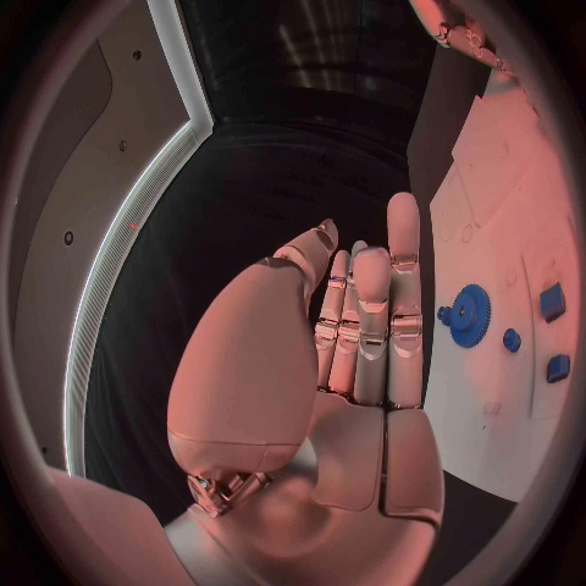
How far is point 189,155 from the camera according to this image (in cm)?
107.9

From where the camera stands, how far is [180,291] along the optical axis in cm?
70.2

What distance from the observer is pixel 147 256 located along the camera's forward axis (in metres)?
0.82

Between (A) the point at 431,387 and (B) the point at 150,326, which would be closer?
(A) the point at 431,387

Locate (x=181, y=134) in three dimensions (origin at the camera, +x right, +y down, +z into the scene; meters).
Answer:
(-0.950, -1.063, 0.944)

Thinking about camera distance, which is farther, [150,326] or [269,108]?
[269,108]

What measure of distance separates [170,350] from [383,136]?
1.53m

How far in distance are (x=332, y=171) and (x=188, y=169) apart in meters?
1.11

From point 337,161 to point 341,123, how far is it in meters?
0.35

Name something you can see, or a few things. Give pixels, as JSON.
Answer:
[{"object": "gear", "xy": [469, 315]}]

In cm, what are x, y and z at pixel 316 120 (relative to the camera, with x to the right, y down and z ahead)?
(14.8, -94.5, 88.8)

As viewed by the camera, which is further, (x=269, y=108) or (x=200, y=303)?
(x=269, y=108)

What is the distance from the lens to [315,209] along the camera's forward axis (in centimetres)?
68.9

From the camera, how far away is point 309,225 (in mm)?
678

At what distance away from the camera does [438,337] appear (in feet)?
0.66

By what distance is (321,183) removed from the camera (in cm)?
72.8

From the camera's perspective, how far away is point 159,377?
60.0 centimetres

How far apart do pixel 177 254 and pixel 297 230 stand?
2.173 feet
